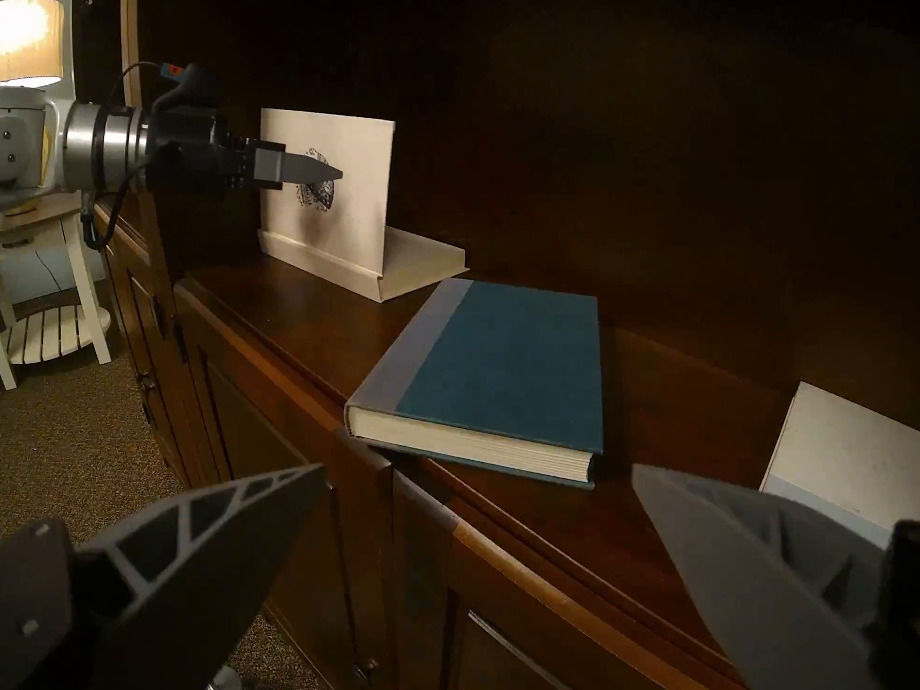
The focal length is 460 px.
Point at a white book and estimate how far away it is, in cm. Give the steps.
Location: (355, 159)
Edge pixels: (361, 295), (363, 117)
Size in pixels = sqrt((363 - 361)**2 + (295 - 117)**2) = 178 px
Real size ~ 18.3 cm
Distance from the camera = focal length * real size / size in pixels = 460 * 18.3 / 178 = 47.3 cm
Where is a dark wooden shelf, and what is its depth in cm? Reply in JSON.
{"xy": [308, 327], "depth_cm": 43.1}
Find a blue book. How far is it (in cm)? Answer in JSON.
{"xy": [502, 368], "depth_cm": 33.4}
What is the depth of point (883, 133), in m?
0.28
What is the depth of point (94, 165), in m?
0.32
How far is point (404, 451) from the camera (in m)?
0.29
